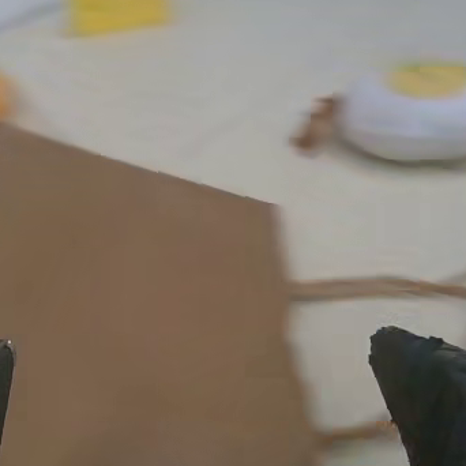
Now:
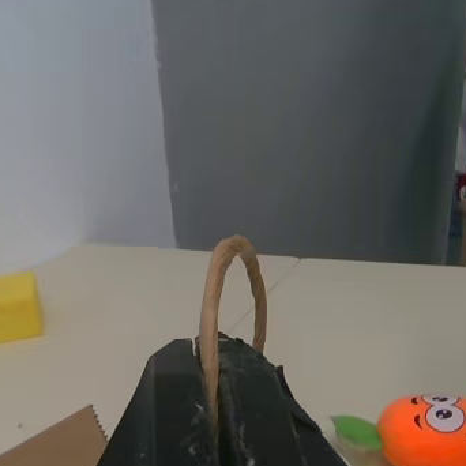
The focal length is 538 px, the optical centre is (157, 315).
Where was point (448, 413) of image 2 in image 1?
out of view
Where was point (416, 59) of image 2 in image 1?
out of view
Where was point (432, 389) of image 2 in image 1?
out of view
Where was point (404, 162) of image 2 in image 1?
out of view
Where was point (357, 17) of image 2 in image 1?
out of view
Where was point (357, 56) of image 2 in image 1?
out of view
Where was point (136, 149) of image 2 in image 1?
out of view
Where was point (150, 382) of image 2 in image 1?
on the gripper
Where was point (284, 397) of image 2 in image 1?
on the gripper
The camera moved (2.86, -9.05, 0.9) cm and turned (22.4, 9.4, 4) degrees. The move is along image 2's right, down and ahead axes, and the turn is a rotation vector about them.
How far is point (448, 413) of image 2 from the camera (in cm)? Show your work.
Match in image 1: out of view, so can't triangulate
Estimated depth ≈ 31.2 cm
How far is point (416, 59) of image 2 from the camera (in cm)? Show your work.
Match in image 1: out of view, so can't triangulate
Estimated depth ≈ 85.7 cm
